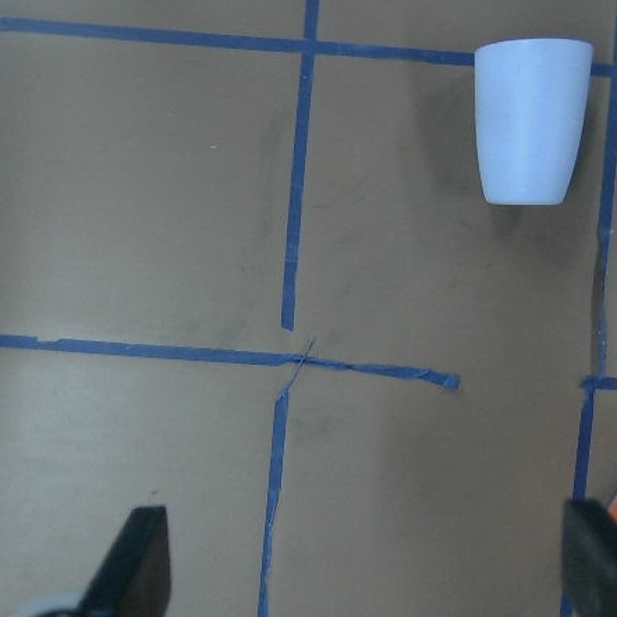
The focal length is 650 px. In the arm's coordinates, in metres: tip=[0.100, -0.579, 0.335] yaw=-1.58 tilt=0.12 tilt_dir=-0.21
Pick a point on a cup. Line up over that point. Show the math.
Cup: at (531, 81)
Where the gripper would land: (323, 366)
Offset right in the image ≈ 0.139 m
Offset up in the image ≈ 0.192 m
Image right, in the arm's axes = (cos(yaw), sin(yaw)) = (cos(-1.58), sin(-1.58)) = (-0.009, -1.000)
Image up, in the arm's axes = (-sin(yaw), cos(yaw)) = (1.000, -0.009)
Move = offset right × image right + offset up × image up = 0.139 × (-0.009, -1.000) + 0.192 × (1.000, -0.009) = (0.191, -0.141) m
Target = tip + move = (0.100, -0.579) + (0.191, -0.141) = (0.291, -0.720) m
Distance to move = √(0.191² + (-0.141)²) = 0.237 m
Lined up to begin with (within 0.02 m)? 0.237 ≥ 0.02, so no
